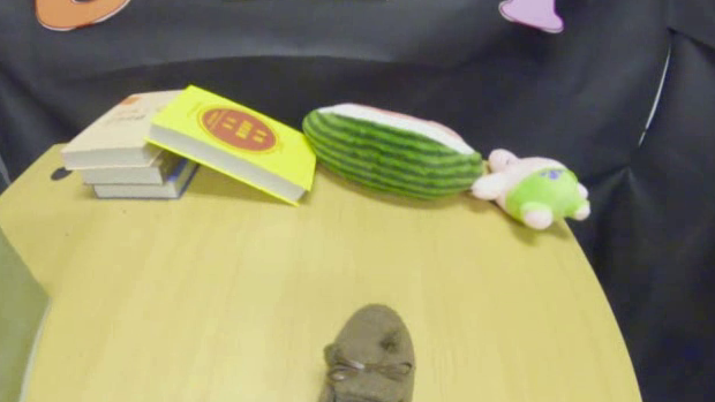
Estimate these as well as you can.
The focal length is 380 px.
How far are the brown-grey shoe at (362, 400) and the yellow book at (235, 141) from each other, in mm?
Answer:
462 millimeters
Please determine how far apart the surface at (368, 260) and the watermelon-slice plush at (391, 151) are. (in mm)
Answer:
196 millimeters
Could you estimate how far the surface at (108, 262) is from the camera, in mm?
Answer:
437 millimeters
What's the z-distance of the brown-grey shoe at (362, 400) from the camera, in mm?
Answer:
255 millimeters
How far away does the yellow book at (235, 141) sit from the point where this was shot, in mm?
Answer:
562 millimeters
